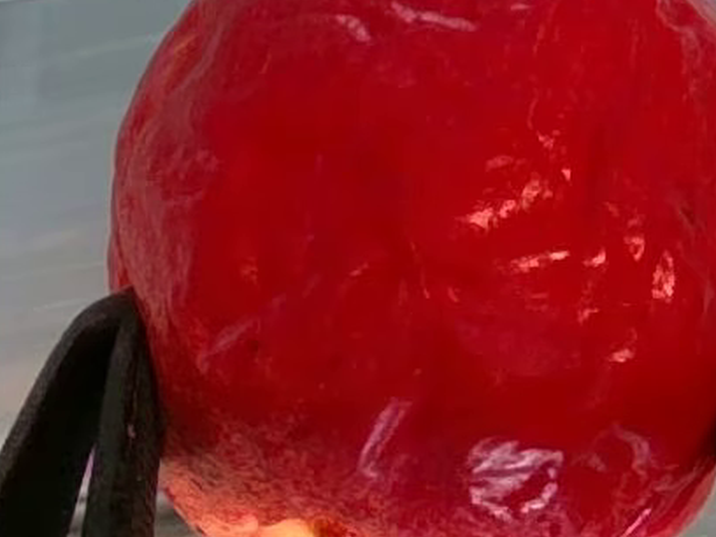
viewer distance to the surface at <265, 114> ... 11 cm.
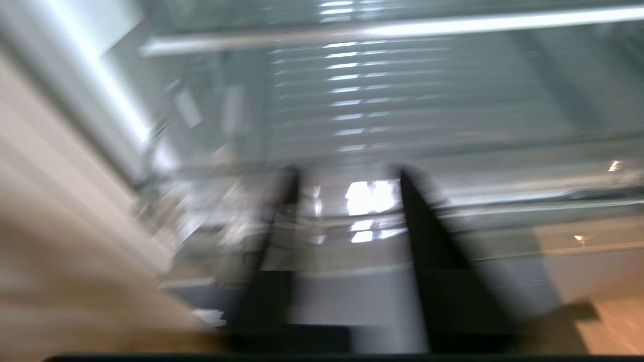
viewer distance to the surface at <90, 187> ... 32 cm.
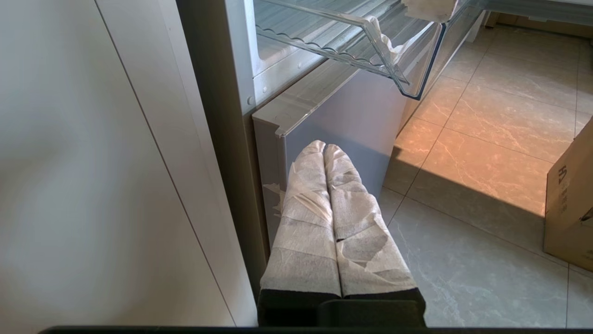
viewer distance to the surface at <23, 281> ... 23 cm.
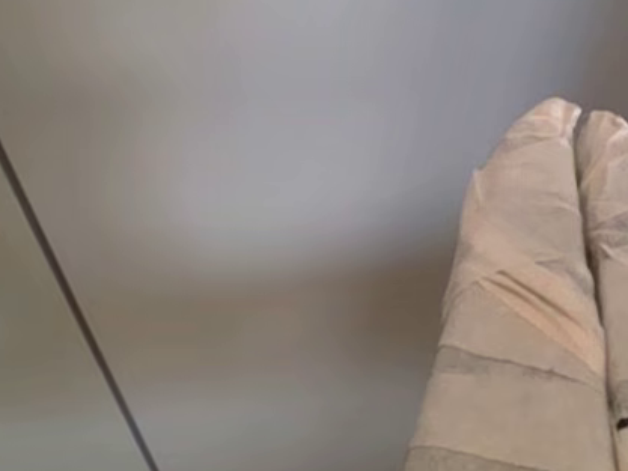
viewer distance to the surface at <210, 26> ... 43 cm.
